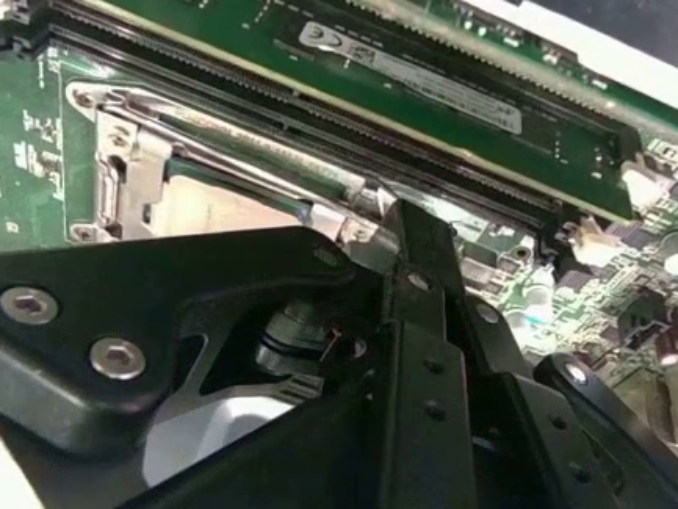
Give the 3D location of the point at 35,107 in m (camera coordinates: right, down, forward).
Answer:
(-0.084, -0.041, 0.177)

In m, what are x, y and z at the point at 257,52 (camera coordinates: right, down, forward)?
(-0.015, -0.037, 0.116)

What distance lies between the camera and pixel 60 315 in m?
0.08

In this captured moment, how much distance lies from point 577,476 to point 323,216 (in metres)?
0.10

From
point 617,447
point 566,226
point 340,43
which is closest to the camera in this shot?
point 617,447

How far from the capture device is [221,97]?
156mm

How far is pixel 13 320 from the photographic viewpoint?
2.86 inches

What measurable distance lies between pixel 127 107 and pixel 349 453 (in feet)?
0.40

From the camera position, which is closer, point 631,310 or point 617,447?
point 617,447

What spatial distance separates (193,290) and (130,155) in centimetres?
9.4

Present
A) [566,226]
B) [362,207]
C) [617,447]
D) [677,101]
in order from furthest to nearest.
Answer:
[362,207]
[566,226]
[617,447]
[677,101]

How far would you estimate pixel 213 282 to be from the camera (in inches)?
3.80

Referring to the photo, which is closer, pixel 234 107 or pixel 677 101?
pixel 677 101

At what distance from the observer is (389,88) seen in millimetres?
122

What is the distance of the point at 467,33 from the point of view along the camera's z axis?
0.201ft

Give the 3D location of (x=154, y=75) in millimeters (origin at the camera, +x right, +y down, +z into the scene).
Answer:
(-45, -44, 156)

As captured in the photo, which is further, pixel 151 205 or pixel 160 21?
pixel 151 205

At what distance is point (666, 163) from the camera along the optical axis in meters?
0.14

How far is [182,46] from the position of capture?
0.15 metres

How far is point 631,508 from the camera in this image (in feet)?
0.32

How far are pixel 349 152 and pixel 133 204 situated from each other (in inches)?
2.72

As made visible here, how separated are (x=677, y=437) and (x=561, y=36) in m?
0.16
